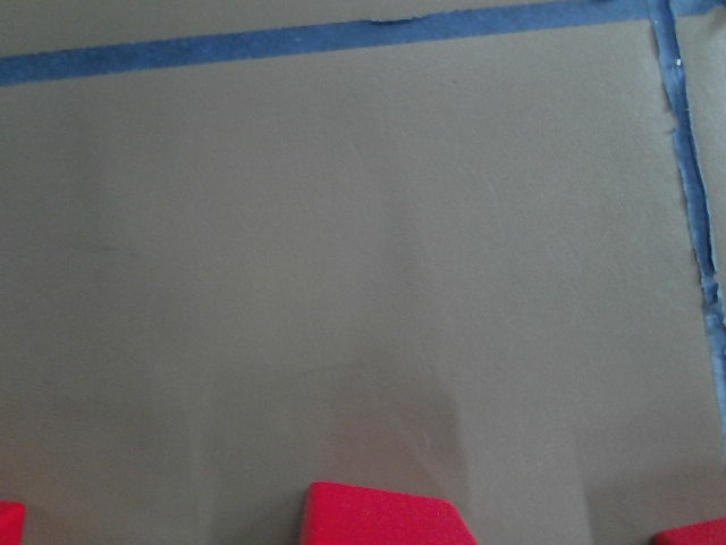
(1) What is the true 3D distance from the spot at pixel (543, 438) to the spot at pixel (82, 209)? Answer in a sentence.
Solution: The segment joining the spot at pixel (543, 438) and the spot at pixel (82, 209) has a length of 178 millimetres.
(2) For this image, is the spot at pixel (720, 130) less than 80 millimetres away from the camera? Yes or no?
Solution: No.
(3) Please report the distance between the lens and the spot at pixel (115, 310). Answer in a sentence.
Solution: Along the camera's viewing axis, the spot at pixel (115, 310) is 178 millimetres out.
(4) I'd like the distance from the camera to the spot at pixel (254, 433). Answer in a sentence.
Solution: The camera is separated from the spot at pixel (254, 433) by 178 millimetres.
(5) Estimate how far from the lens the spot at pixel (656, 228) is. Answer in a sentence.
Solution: The distance between the lens and the spot at pixel (656, 228) is 194 millimetres.
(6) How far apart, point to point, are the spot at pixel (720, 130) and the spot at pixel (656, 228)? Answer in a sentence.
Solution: The real-world distance between the spot at pixel (720, 130) and the spot at pixel (656, 228) is approximately 47 millimetres.
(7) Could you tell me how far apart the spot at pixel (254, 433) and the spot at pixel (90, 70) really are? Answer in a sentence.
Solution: The distance of the spot at pixel (254, 433) from the spot at pixel (90, 70) is about 137 millimetres.
